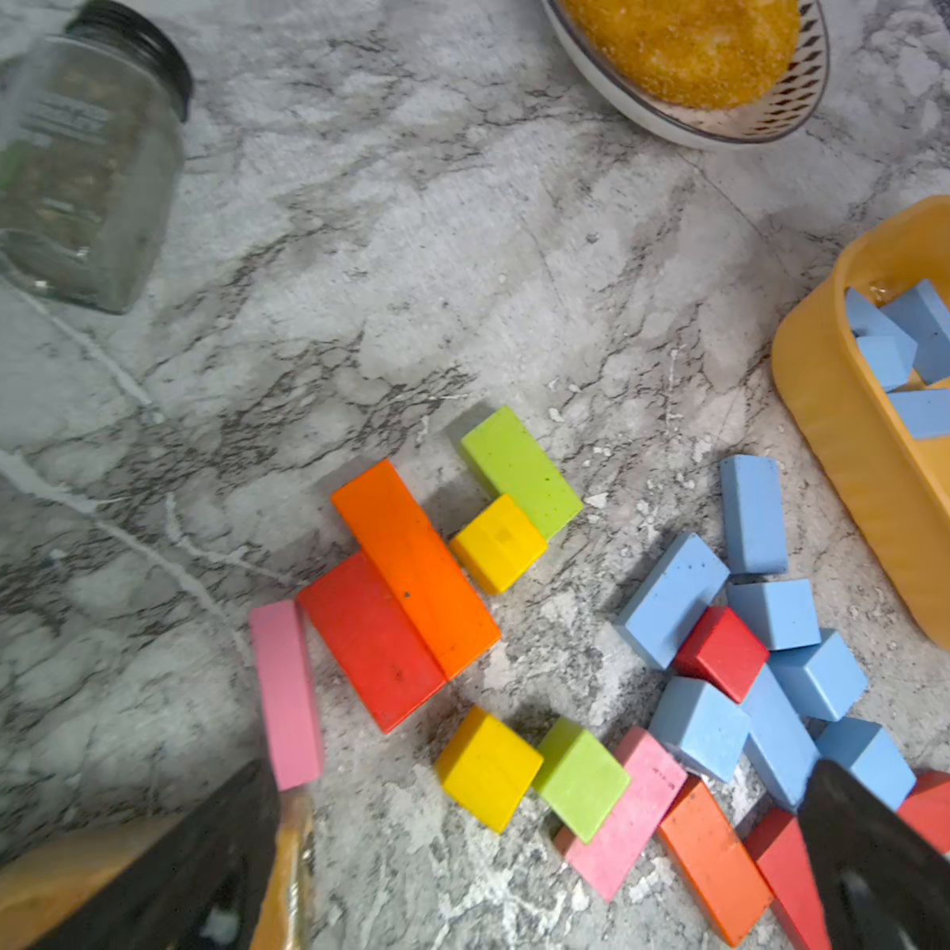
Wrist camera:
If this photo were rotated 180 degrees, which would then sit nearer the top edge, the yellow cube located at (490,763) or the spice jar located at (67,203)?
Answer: The yellow cube
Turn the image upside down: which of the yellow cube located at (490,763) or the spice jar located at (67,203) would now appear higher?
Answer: The yellow cube
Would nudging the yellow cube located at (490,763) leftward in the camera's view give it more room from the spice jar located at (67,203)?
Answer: No
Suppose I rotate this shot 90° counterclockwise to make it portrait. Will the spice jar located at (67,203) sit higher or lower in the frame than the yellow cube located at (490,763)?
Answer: Lower
